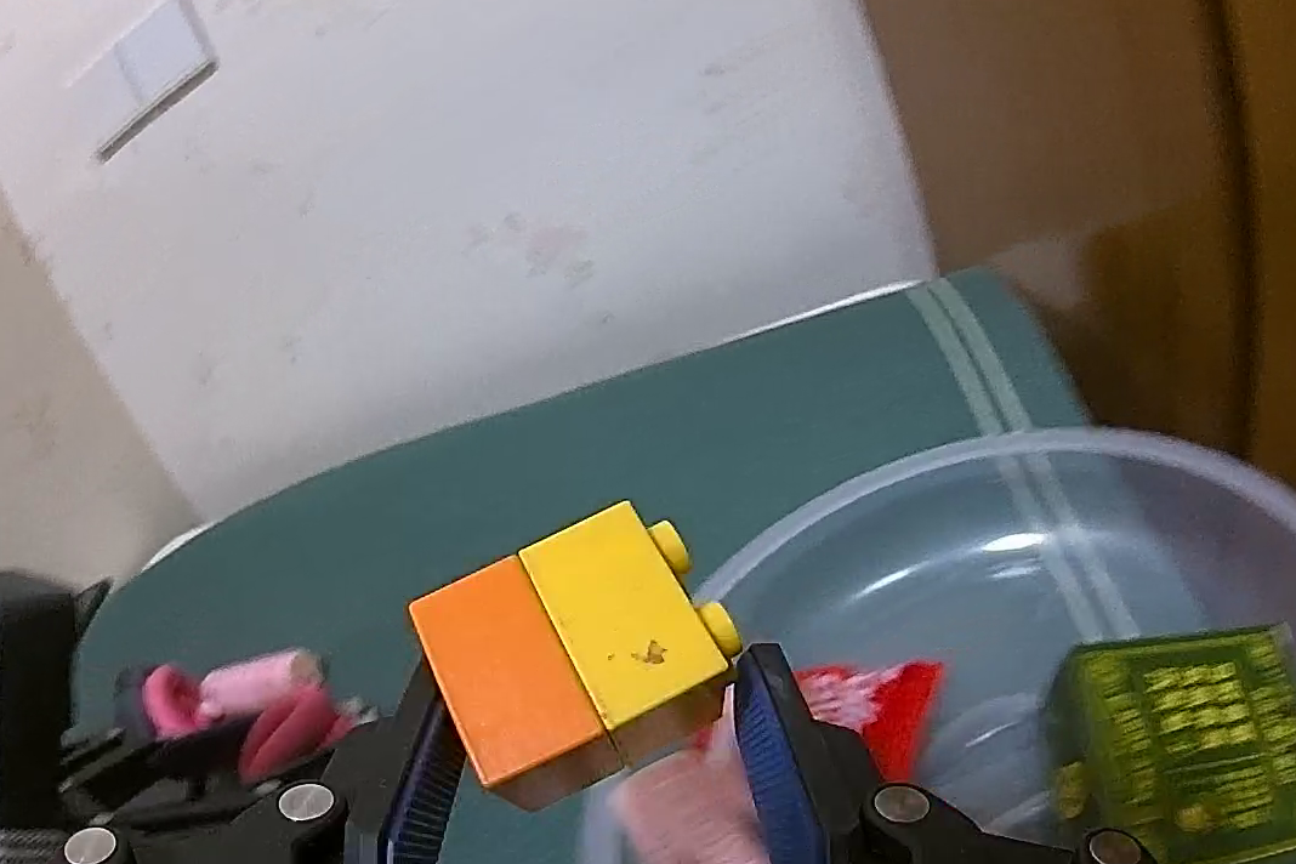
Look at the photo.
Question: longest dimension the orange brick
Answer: about 1.4 inches

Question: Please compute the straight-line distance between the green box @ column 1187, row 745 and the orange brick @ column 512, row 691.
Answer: about 5.4 inches

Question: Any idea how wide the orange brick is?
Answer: about 0.7 inches

